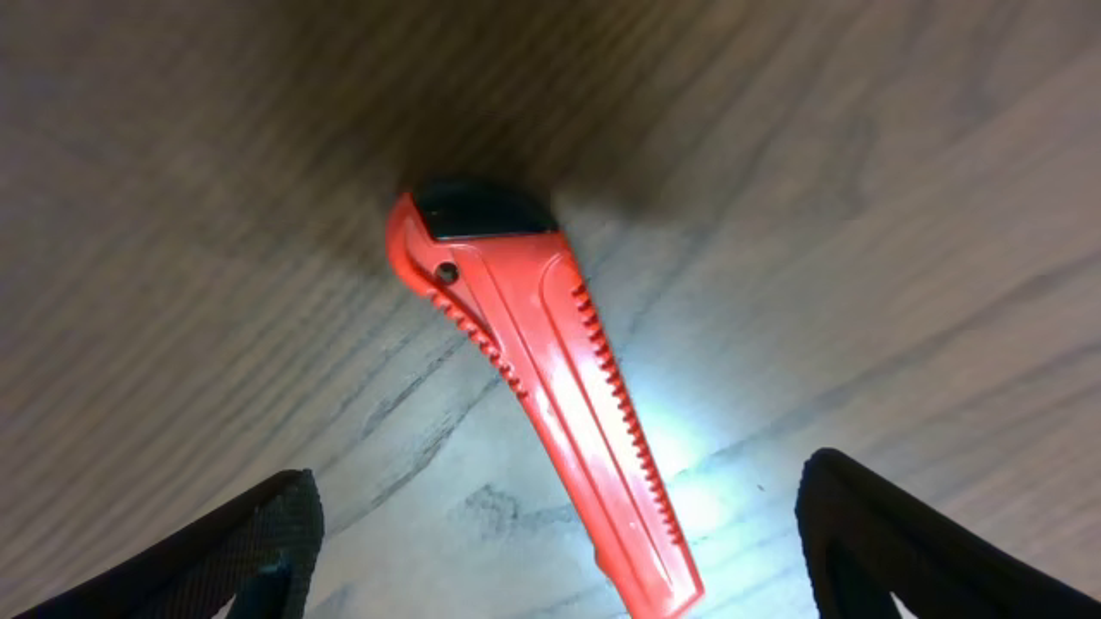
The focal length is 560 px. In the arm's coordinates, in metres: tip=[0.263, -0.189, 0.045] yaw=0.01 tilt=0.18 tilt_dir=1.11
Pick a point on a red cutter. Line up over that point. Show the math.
Red cutter: pixel (542, 372)
Going straight down, the gripper lands at: (531, 405)
Offset right in the picture ≈ 0.003 m
Offset up in the picture ≈ 0.009 m
Picture right, in the arm's axes = (cos(yaw), sin(yaw)) = (cos(0.01), sin(0.01)) = (1.000, 0.010)
Picture up, in the arm's axes = (-sin(yaw), cos(yaw)) = (-0.010, 1.000)
Move = offset right × picture right + offset up × picture up = 0.003 × (1.000, 0.010) + 0.009 × (-0.010, 1.000) = (0.003, 0.009) m
New position = tip + move = (0.263, -0.189) + (0.003, 0.009) = (0.266, -0.180) m
Length of the move = √(0.003² + 0.009²) = 0.009 m
Lined up already (within 0.02 m)? 0.009 < 0.02, so yes
